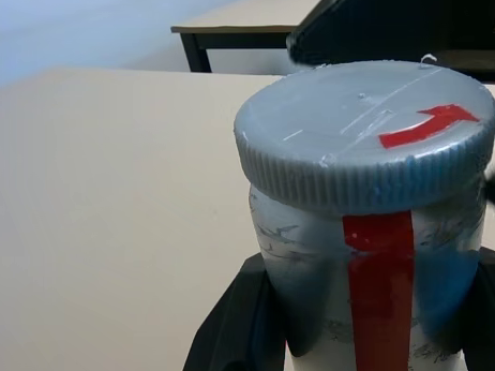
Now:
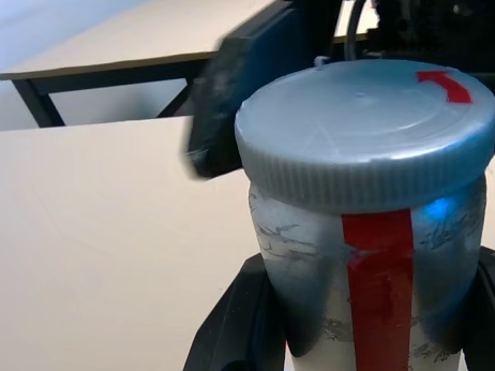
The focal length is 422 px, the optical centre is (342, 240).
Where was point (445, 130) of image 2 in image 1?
moved
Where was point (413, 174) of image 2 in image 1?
moved
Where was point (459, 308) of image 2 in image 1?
on the gripper
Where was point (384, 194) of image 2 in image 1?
moved
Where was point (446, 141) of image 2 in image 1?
moved
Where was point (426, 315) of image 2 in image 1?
on the gripper
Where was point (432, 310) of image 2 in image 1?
on the gripper
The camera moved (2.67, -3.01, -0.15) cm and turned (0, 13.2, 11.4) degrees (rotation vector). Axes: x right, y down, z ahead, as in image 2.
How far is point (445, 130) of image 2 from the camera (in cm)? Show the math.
In image 1: it moved, so can't triangulate
Depth by eye: about 7.5 cm
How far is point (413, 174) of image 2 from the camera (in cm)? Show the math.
In image 1: it moved, so can't triangulate
Depth by eye: about 7.2 cm
